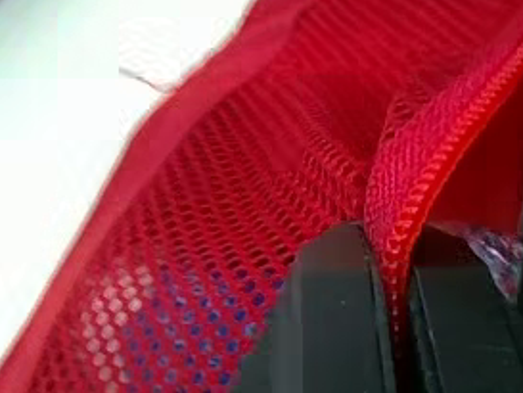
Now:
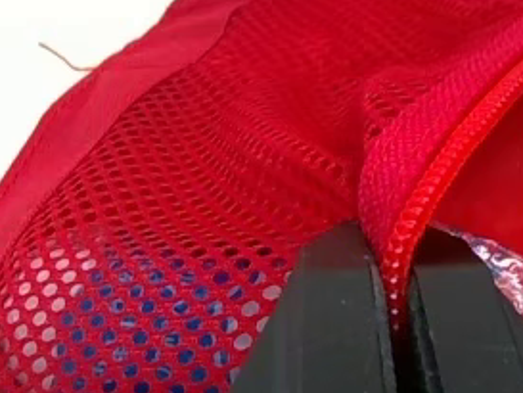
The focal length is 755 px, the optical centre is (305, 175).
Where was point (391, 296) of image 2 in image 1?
on the gripper
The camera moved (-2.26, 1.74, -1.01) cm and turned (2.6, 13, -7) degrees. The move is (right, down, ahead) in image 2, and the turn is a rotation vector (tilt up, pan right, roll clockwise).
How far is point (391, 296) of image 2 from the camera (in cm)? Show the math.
Match in image 1: it moves with the camera, so can't triangulate
Depth ≈ 7.5 cm
